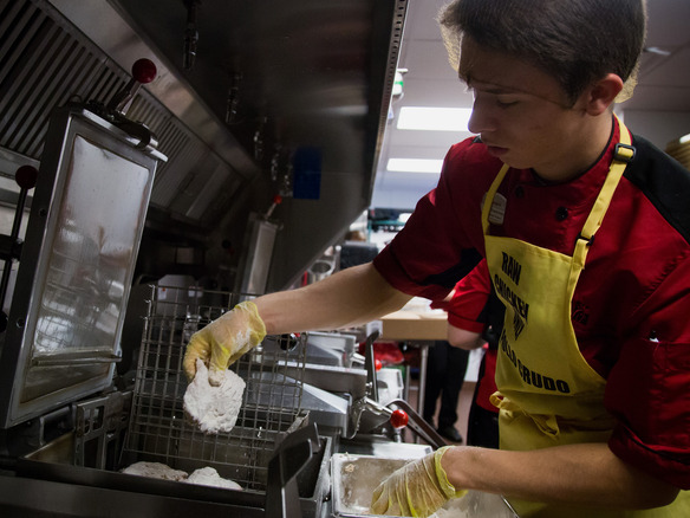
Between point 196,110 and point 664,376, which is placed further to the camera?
point 196,110

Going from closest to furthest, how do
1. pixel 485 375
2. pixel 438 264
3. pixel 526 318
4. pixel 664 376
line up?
pixel 664 376
pixel 526 318
pixel 438 264
pixel 485 375

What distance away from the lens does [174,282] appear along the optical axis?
9.32ft

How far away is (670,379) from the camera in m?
0.90

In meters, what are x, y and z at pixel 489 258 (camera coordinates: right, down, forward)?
(0.33, 0.00, 1.27)

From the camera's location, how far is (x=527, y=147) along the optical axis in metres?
1.00

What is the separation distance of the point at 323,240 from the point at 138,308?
6.26 feet

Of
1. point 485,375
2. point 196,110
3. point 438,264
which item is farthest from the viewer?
point 485,375

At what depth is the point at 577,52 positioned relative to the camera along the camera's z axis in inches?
35.0

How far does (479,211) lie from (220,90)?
116cm

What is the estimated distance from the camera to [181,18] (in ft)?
4.69

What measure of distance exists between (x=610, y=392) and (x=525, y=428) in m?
0.31

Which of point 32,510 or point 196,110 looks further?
point 196,110

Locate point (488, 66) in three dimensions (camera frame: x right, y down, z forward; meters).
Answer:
(0.25, -0.33, 0.95)

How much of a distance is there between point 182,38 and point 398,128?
507 centimetres

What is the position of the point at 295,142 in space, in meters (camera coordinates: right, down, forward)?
(-0.25, -0.59, 2.72)

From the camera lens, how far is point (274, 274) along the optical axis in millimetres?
3845

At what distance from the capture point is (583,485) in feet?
3.10

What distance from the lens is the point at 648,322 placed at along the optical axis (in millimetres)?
938

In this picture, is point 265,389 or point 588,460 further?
point 265,389

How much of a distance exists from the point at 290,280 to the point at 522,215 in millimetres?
2829

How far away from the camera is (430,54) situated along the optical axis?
426 cm

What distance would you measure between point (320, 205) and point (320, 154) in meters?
0.76
